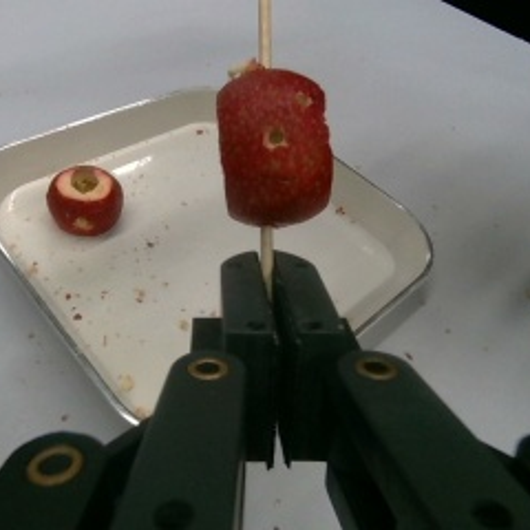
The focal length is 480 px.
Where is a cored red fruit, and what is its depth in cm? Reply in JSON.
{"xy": [85, 191], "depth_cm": 19.1}
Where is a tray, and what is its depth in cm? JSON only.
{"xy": [122, 285], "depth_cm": 18.0}
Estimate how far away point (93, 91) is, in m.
0.268
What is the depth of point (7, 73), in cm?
26.7
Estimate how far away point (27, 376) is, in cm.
15.5
